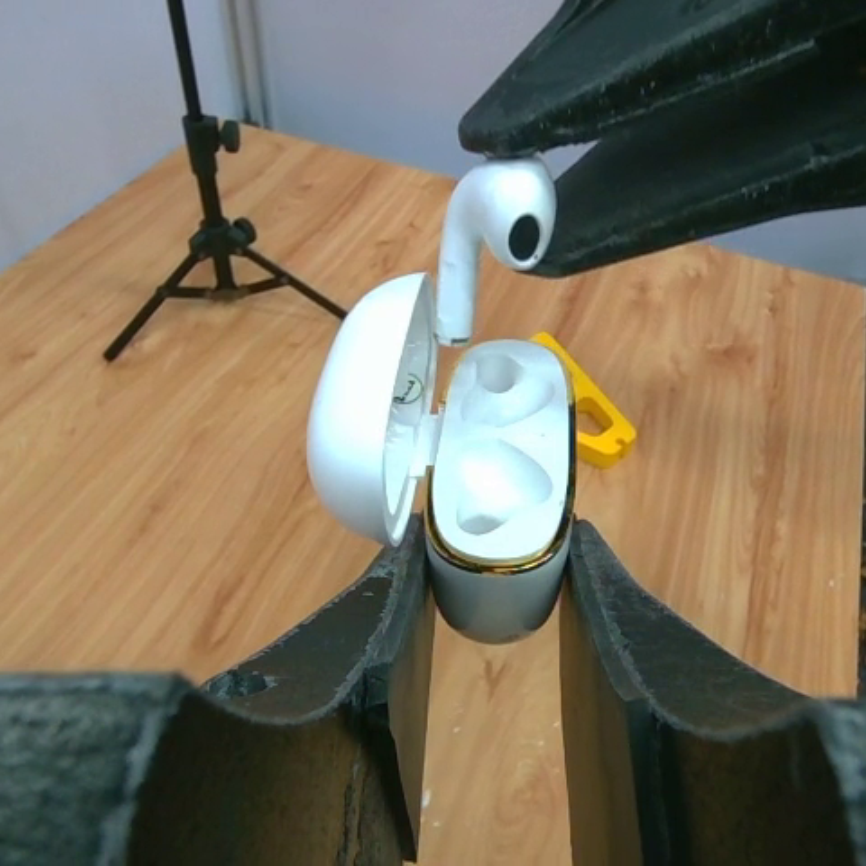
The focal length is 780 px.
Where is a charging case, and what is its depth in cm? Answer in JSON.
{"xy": [491, 446], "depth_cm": 12.4}
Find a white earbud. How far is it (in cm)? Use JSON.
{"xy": [502, 206], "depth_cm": 10.8}
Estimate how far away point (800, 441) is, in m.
0.59
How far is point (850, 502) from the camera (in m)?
0.56
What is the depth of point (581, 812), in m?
0.10
